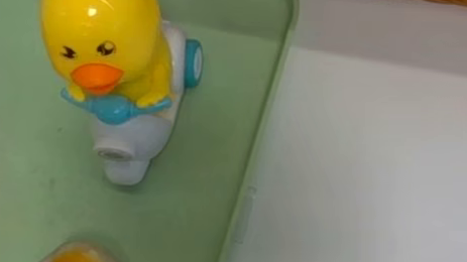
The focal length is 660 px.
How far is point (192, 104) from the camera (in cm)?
37.1
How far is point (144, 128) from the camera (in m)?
0.328
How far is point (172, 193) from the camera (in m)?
0.358
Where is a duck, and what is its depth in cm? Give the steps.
Pixel: (102, 13)
Edge pixels: (45, 45), (161, 18)
Size in pixels = sqrt((161 - 45)^2 + (45 - 18)^2) = 119 px
Physical size: about 5.1 cm
Distance = focal length * physical size / size in pixels = 660 * 5.1 / 119 = 28.3 cm
